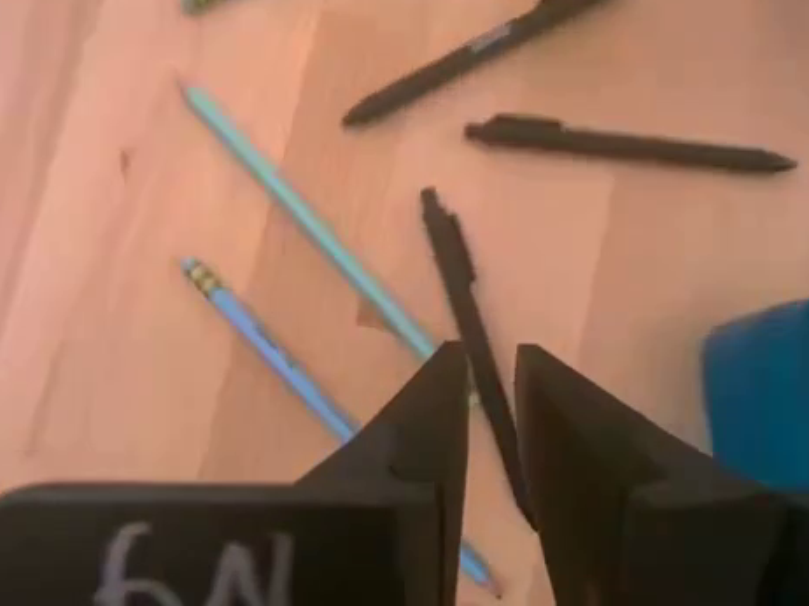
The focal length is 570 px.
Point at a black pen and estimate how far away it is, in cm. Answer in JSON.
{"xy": [459, 291], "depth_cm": 22.8}
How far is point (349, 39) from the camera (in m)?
0.243
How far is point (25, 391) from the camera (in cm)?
22.0
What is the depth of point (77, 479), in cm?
21.8
